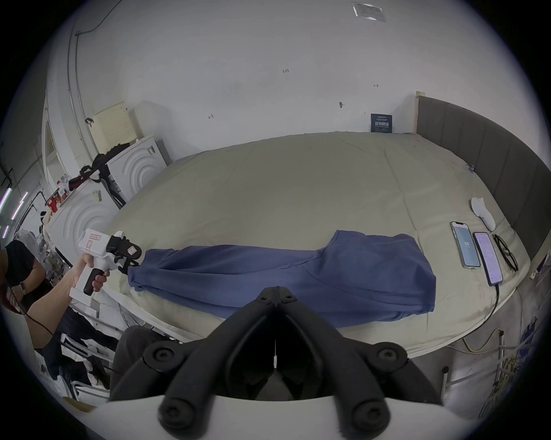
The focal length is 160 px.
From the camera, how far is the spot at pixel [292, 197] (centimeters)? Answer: 46.3cm, roughly.
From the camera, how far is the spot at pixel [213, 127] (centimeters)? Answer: 111.9cm, roughly.
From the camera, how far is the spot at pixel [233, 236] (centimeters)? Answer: 39.3cm, roughly.
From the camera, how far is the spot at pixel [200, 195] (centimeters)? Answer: 58.9cm, roughly.
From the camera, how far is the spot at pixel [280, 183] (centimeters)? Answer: 53.0cm, roughly.
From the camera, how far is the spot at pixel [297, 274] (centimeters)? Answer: 26.7cm, roughly.
